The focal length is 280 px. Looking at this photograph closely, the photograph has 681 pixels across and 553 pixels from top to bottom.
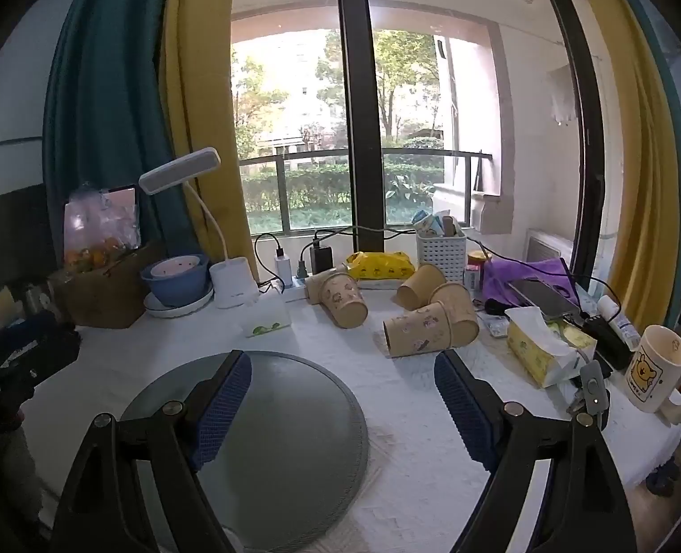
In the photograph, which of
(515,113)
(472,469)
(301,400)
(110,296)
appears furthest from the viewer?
(515,113)

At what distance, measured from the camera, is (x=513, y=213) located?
1.94m

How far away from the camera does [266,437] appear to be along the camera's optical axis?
252 mm

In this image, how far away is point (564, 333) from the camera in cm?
28.7

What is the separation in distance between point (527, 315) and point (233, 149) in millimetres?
576

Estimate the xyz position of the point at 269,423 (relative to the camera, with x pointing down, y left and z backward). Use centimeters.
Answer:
(16.6, 8.0, -27.1)

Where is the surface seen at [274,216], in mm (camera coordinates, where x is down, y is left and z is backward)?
(-476, 524, -2096)

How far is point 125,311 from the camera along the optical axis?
0.44 m

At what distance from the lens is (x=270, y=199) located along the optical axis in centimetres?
203.7

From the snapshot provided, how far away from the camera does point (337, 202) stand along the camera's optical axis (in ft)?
6.60

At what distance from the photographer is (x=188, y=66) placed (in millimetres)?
333

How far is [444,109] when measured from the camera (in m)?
1.83

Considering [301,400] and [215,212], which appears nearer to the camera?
[301,400]

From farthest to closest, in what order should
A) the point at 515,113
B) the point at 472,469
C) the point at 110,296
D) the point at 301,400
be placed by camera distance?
the point at 515,113
the point at 110,296
the point at 301,400
the point at 472,469

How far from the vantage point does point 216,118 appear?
415 millimetres

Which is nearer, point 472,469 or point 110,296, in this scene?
point 472,469

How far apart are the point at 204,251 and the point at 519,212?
7.474 feet

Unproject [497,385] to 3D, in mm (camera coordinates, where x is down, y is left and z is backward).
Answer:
(136, -196, -285)

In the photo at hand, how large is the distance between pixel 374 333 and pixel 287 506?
299mm

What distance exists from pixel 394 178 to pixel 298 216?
0.82 meters

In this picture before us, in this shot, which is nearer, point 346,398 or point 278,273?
point 346,398

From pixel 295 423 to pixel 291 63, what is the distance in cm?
192.3

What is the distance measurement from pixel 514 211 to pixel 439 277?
1.98m
